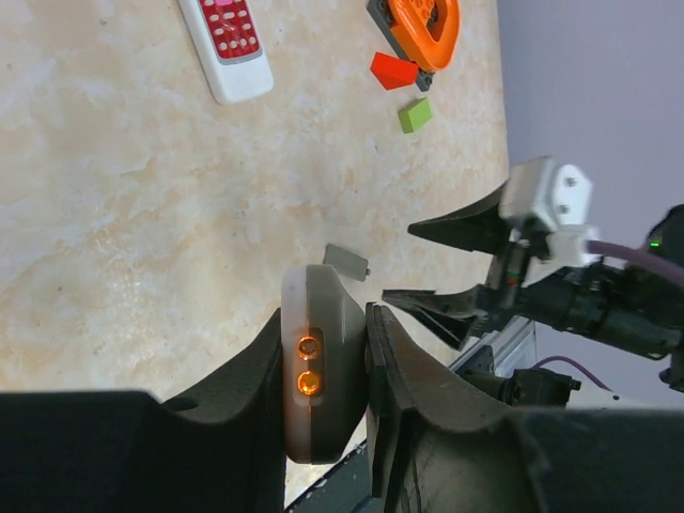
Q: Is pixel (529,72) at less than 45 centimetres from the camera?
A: no
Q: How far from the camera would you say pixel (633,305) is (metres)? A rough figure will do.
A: 0.30 metres
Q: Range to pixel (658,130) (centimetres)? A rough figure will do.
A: 69 centimetres
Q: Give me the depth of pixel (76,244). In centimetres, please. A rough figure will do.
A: 27 centimetres
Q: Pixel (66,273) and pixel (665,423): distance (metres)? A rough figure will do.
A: 0.30 metres
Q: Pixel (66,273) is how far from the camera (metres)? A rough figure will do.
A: 0.27 metres
